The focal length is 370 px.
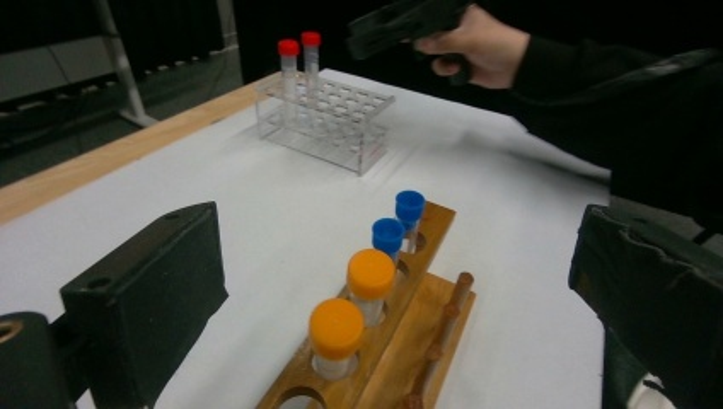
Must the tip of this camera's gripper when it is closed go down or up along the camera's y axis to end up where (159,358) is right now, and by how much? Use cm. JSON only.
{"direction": "down", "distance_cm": 2.1}

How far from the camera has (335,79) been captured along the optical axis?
26.57 inches

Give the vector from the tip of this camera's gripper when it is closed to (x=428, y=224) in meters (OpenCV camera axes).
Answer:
(0.035, 0.005, 0.134)

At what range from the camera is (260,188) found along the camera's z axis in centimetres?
40.7

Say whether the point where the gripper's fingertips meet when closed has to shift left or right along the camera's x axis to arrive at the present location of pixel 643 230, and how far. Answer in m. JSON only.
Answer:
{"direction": "right", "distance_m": 0.047}

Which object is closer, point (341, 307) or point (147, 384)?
point (147, 384)

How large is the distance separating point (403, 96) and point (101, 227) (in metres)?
0.473

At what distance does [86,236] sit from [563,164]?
547 millimetres

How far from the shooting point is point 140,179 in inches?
15.99

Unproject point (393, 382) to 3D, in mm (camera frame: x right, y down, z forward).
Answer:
(20, 112, 233)

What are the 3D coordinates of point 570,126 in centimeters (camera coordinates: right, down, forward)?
(23.2, -8.7, 41.0)

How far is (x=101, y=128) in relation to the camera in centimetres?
168.4

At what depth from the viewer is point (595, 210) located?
0.083 metres

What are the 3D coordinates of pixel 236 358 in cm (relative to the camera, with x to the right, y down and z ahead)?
(-8.7, 10.6, 25.5)

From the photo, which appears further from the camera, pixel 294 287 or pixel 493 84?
pixel 493 84

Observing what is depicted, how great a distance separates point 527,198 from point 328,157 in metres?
0.240

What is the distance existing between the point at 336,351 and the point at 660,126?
412 mm

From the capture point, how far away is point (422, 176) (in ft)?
1.463

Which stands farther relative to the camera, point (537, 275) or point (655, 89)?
point (655, 89)

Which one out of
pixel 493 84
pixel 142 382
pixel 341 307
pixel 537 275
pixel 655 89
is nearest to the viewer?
pixel 142 382

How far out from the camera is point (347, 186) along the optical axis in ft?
1.378

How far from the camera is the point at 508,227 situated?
381 millimetres

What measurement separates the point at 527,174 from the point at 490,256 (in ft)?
0.552

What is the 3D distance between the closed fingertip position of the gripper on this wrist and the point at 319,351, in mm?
59

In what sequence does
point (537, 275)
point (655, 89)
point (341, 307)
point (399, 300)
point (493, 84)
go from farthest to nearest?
point (493, 84), point (655, 89), point (537, 275), point (399, 300), point (341, 307)

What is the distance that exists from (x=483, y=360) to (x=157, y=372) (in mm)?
247

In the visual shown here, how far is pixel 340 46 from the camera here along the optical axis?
120.7cm
